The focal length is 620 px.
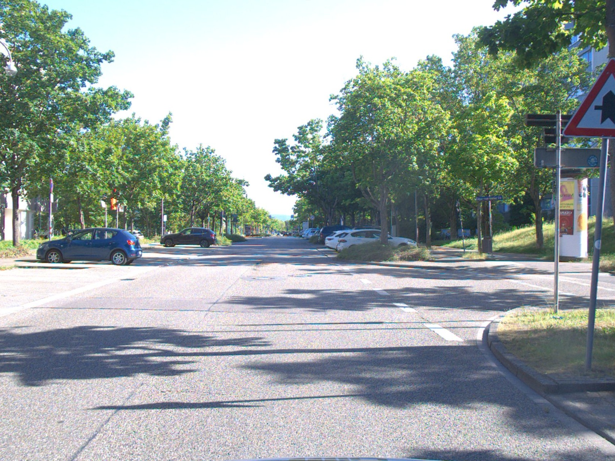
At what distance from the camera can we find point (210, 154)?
77.5 metres

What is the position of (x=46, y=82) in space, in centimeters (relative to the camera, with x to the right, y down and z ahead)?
(-1252, -677, 2967)

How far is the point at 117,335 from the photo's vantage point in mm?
8863

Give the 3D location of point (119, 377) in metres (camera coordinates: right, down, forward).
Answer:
(-1.93, 1.43, 6.36)

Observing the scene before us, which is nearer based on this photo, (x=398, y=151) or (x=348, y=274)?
(x=348, y=274)

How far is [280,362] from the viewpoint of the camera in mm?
7130

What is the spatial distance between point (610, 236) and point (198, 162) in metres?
53.7

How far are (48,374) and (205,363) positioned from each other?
5.41ft

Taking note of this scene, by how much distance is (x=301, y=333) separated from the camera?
9.01 meters

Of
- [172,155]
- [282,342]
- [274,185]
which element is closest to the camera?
[282,342]

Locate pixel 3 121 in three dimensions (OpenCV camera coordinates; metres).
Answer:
(-12.13, -4.13, 24.73)

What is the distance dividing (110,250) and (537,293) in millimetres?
16138

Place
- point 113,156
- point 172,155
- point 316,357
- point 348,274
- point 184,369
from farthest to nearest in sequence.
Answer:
1. point 172,155
2. point 113,156
3. point 348,274
4. point 316,357
5. point 184,369

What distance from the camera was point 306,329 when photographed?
30.7 feet

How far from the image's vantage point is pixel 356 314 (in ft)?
36.9

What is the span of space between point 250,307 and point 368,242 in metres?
21.9

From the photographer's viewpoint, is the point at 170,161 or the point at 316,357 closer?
the point at 316,357

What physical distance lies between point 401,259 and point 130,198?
2338 centimetres

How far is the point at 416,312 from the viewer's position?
37.5ft

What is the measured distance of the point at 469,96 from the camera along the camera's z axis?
4195 cm

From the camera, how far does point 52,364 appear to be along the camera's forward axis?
6.95 m

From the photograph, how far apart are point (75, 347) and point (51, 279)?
1122 cm

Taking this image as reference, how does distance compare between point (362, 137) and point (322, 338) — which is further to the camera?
point (362, 137)
